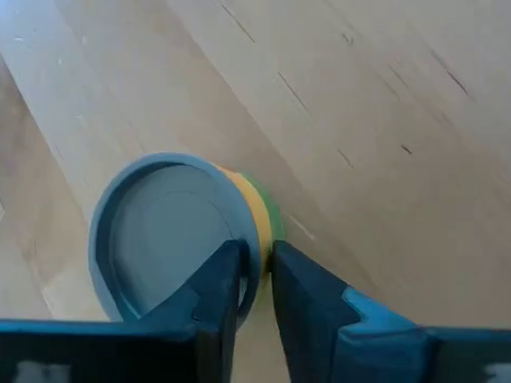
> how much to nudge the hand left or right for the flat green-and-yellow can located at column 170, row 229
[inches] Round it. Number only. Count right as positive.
-1
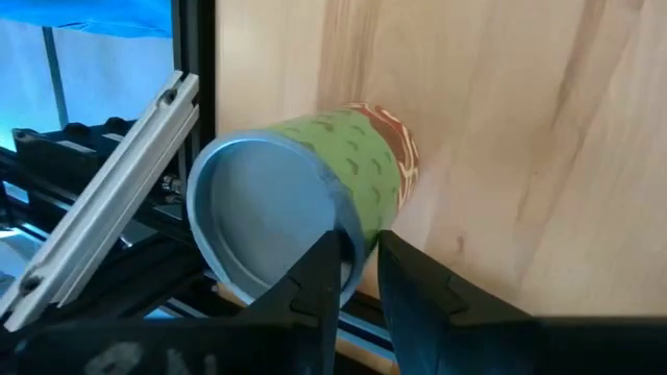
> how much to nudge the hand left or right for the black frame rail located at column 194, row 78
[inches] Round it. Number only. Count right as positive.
-4
